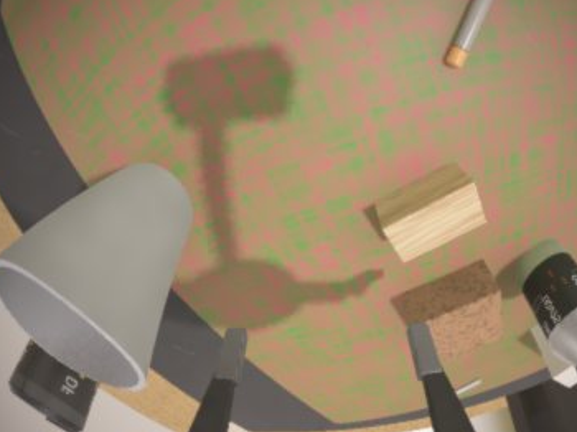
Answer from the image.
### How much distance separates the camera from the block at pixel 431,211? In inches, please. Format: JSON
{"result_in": 4.5}

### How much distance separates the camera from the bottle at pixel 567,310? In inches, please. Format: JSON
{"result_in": 3.8}

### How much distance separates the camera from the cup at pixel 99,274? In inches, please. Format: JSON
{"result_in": 3.0}

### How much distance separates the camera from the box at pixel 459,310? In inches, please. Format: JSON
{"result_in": 5.5}

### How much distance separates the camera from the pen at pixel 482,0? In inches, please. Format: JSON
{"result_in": 2.9}

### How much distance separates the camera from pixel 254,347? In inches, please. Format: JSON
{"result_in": 9.0}

